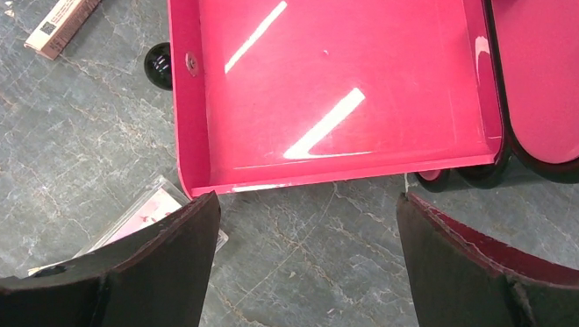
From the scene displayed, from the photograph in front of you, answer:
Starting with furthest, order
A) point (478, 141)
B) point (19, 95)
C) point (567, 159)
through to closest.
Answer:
point (19, 95), point (478, 141), point (567, 159)

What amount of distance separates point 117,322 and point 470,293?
0.072 metres

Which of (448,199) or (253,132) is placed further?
(448,199)

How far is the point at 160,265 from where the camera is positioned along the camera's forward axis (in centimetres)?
9.4

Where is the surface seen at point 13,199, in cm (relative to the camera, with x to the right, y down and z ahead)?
(-18.9, 2.5, 27.0)

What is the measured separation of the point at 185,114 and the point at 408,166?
134mm

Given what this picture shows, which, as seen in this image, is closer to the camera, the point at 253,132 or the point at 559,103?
the point at 559,103

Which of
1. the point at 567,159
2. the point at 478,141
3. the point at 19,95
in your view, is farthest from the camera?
the point at 19,95

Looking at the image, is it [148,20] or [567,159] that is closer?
[567,159]

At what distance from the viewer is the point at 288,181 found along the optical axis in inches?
8.63

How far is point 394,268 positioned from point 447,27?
0.583 ft

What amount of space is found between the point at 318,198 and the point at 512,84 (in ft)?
0.518

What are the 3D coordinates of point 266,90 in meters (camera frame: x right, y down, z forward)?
(-0.015, -0.049, 0.256)

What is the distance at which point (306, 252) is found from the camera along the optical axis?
11.20 inches

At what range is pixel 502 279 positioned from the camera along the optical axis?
6.6 centimetres

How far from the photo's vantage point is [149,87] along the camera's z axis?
0.942 ft

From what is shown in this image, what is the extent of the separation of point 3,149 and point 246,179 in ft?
0.567

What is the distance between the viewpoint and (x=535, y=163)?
161 mm

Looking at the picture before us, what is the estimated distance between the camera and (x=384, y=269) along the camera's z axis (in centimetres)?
28.9

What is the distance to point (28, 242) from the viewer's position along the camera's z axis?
268mm

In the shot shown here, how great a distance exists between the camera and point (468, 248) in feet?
0.283

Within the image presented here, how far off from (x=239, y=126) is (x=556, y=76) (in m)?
0.179

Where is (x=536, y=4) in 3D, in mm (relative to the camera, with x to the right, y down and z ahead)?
(104, -67, 151)
